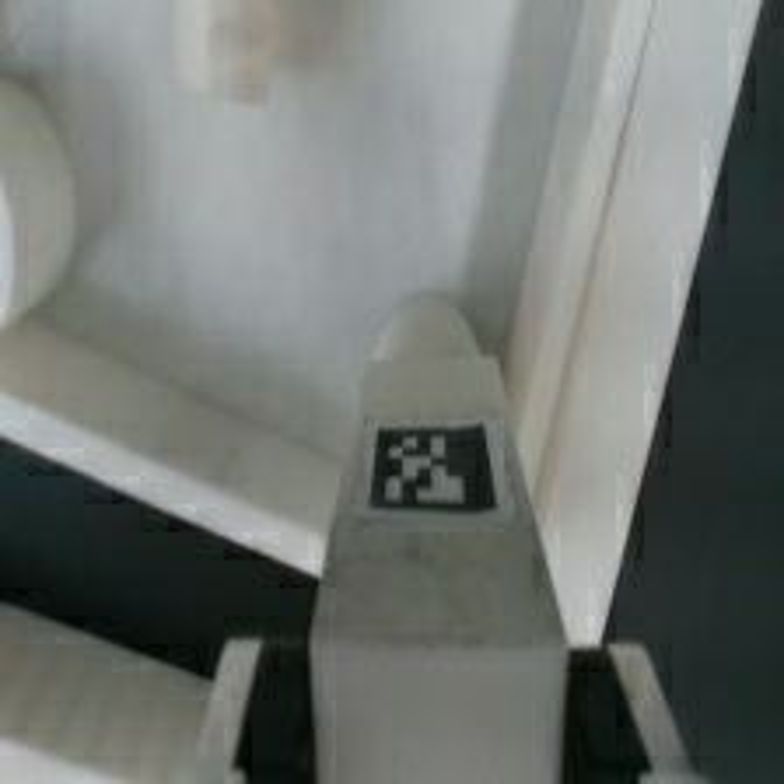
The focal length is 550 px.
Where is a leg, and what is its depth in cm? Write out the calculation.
Position in the image: (439, 526)
Endpoints: (330, 540), (537, 540)
Size in pixels = 537 − 330 = 207 px
Physical size ≈ 2.8 cm
Depth = focal length × physical size / size in pixels = 550 × 2.8 / 207 = 7.4 cm
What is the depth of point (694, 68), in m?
0.11
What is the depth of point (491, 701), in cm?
6.7
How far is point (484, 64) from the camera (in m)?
0.14
